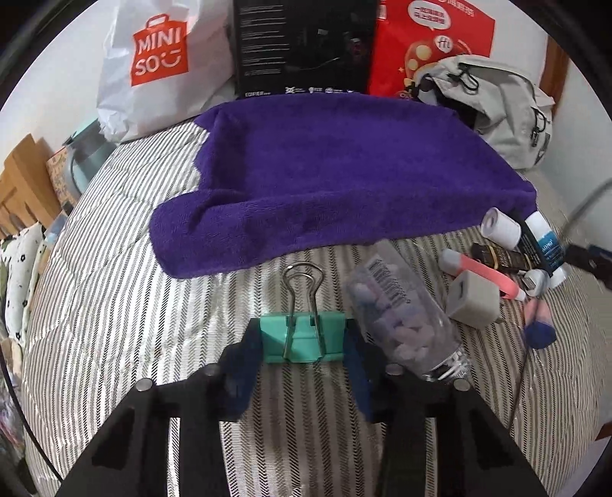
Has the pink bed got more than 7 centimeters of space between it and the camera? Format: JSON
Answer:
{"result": null}
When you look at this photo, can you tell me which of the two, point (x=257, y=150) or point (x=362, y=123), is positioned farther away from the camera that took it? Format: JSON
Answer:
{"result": "point (x=362, y=123)"}
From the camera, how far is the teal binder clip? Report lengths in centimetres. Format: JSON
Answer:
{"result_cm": 11.0}
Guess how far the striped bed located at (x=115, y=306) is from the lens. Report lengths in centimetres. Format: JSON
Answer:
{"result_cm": 12.8}
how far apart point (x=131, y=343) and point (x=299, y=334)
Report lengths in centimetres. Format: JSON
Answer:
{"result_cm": 11.1}
